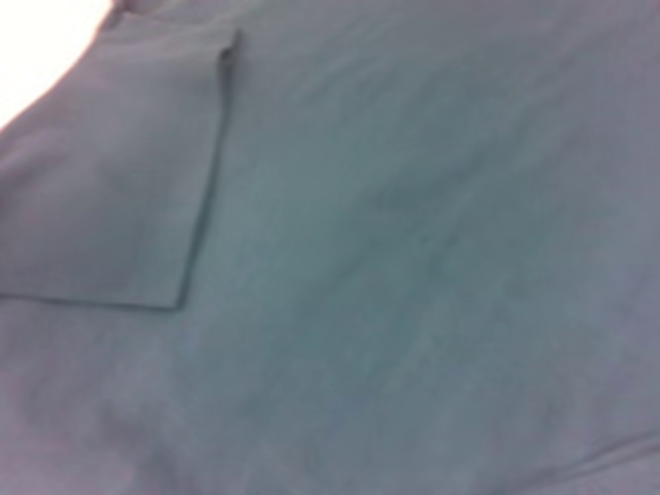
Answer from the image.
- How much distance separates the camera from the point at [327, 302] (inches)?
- 11.0in
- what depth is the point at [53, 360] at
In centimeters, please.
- 29.5cm
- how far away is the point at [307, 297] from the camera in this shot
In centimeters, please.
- 28.2cm
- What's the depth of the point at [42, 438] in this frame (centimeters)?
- 27.7cm
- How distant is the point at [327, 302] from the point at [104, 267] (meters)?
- 0.120m
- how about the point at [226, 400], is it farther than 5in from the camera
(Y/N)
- Y
